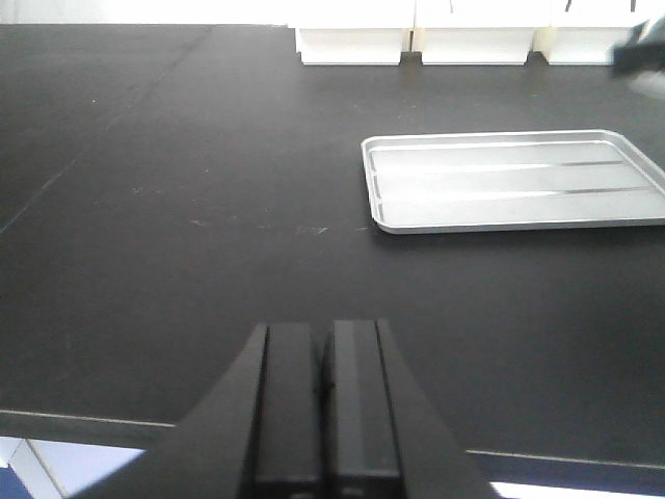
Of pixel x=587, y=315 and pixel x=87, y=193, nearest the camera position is pixel x=587, y=315.
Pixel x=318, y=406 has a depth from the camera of 3.5 in.
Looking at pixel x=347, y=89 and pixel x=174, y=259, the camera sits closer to pixel x=174, y=259.
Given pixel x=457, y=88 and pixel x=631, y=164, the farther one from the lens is pixel x=457, y=88.
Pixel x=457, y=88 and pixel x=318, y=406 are 22.7 in apart.
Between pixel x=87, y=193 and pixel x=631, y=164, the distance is 18.1 in.
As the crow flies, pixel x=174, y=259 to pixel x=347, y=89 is 13.5 in.
